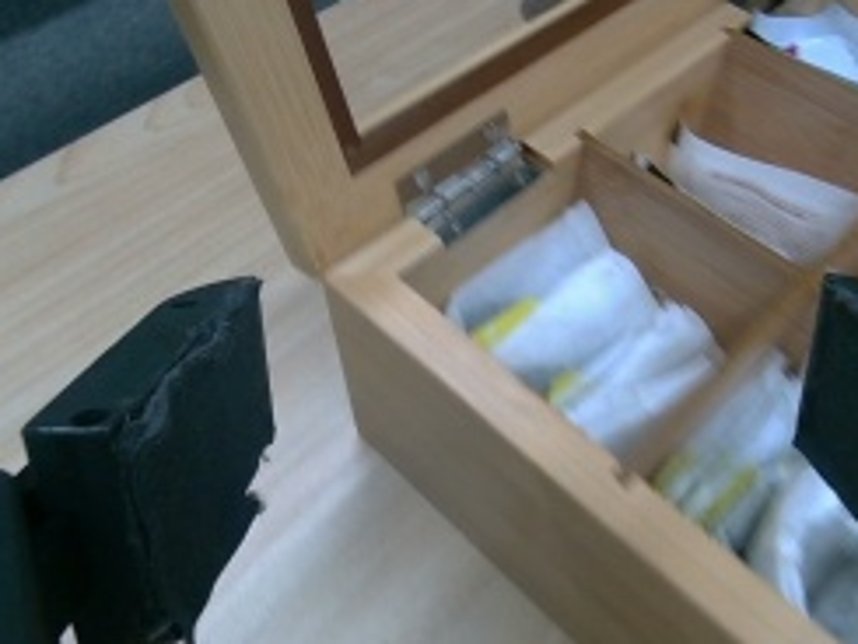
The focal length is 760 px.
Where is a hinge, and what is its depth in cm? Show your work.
Pixel: (474, 176)
Opposite edges: (448, 151), (490, 212)
Span in the image = sqrt((490 - 448)^2 + (212 - 151)^2) = 74 px
Real span: about 1.8 cm
Distance = focal length * real span / span in the image = 760 * 1.8 / 74 = 18.5 cm
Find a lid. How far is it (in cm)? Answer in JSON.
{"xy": [509, 8], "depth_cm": 36.8}
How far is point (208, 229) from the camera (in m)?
0.280
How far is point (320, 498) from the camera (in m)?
0.220
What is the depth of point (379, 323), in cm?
16.6
